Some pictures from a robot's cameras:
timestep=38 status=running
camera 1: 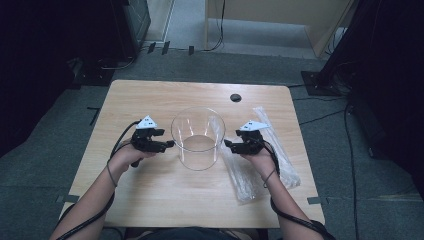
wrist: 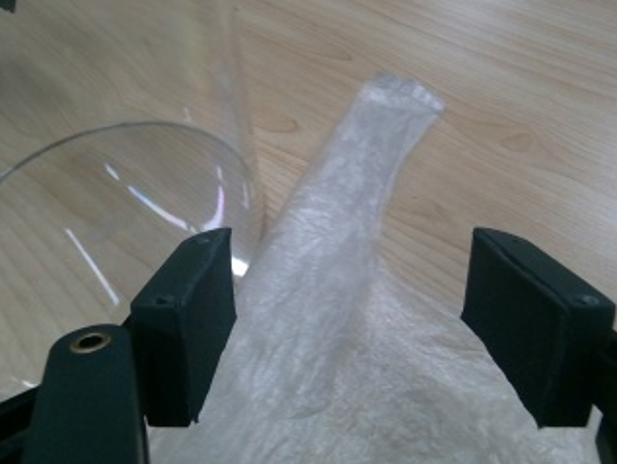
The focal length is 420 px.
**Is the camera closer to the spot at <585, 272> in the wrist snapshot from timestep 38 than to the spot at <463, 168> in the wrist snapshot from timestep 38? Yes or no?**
yes

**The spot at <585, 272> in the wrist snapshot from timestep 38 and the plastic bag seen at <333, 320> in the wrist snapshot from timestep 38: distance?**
0.096 m

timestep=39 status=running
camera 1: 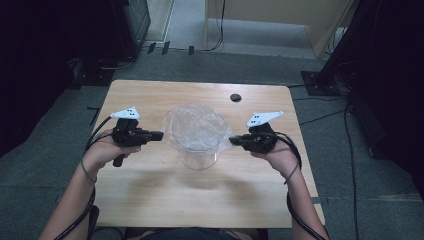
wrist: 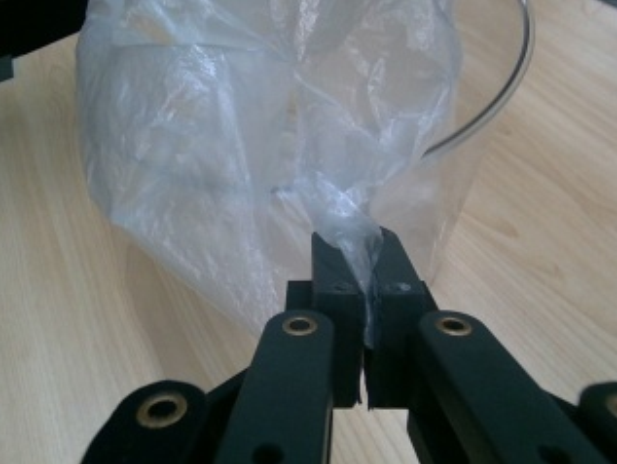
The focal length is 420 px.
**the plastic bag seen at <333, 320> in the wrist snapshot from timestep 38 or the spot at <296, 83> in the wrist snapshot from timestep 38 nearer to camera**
the plastic bag seen at <333, 320> in the wrist snapshot from timestep 38

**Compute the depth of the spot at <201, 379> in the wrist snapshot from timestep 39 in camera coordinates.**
0.249 m

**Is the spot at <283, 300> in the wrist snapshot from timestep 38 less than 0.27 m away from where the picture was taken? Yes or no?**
yes

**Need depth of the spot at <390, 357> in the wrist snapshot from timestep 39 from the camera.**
0.081 m

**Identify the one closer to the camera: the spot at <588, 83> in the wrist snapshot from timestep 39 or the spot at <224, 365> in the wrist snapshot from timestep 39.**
the spot at <224, 365> in the wrist snapshot from timestep 39

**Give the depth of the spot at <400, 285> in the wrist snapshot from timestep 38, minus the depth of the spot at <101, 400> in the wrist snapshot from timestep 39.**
-0.093 m

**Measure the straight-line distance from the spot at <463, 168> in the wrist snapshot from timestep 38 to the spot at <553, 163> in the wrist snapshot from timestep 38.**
0.040 m

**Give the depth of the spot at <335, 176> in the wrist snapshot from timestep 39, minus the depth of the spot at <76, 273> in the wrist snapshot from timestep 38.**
-0.052 m

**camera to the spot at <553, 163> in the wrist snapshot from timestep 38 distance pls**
0.187 m

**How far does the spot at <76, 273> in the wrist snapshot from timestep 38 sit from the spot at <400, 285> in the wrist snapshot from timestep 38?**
0.129 m

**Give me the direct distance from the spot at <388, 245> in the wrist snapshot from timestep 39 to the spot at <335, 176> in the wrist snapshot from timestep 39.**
0.028 m

